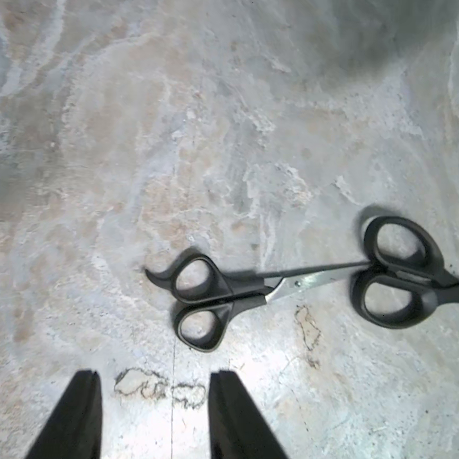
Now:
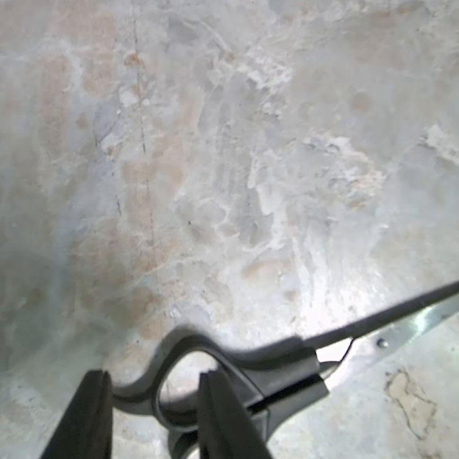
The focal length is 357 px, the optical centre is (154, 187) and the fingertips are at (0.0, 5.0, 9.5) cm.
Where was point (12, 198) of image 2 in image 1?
[119, 149]
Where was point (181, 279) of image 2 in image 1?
[198, 220]
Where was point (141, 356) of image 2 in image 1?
[168, 257]
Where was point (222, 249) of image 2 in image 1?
[223, 210]
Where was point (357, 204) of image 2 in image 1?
[296, 206]
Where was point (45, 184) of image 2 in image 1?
[138, 147]
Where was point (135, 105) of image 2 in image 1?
[193, 119]
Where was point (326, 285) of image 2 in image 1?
[273, 246]
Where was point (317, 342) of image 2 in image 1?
[264, 275]
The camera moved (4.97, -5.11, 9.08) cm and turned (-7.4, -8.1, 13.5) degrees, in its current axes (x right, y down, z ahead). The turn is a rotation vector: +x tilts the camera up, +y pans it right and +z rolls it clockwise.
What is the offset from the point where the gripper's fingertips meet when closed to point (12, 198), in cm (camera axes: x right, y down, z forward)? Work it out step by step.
Match in image 1: (119, 149)
Lens distortion: small
Corrected for the turn = (119, 149) rotated by (7.4, 8.1, -13.5) degrees = (155, 106)
Disparity in x = 155 − 12 = 143 px
Pixels from centre = 155 − 154 = 1 px
Depth = (focal length × move right − pixels from centre × move ahead) / disparity = (357 × 4.97 − 1 × 9.08) / 143 = (1774.29 − 9.08) / 143 = 1765.21 / 143 = 12.3 cm
Right of the camera = (x − centre x) × depth / focal length = (12 − 154) × 12.3 / 357 = -4.9 cm
Down from the camera = (y − centre y) × depth / focal length = (198 − 187) × 12.3 / 357 = 0.4 cm
From the fingertips = (right, down, depth) − fingertips = (-4.9, 0.4, 12.3) − (0.0, 5.0, 9.5) = (-4.9, -4.6, 2.8) cm
Is that point where the fingertips would close? no
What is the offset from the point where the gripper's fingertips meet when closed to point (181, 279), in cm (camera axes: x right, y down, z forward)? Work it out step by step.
Match in image 1: (198, 220)
Lens distortion: small
Corrected for the turn = (198, 220) rotated by (7.4, 8.1, -13.5) degrees = (251, 157)
Disparity in y = 157 − 279 = -122 px
Pixels from centre = 157 − 187 = -30 px
Depth = (focal length × move down − pixels from centre × move ahead) / disparity = (357 × (-5.11) − (-30) × 9.08) / (-122) = (-1824.27 − (-272.4)) / (-122) = -1551.87 / (-122) = 12.7 cm
Right of the camera ≈ 1.0 cm
Down from the camera ≈ 3.0 cm
From the fingertips = (right, down, depth) − fingertips = (1.0, 3.0, 12.7) − (0.0, 5.0, 9.5) = (1.0, -2.0, 3.2) cm
Is that point where the fingertips would close? no
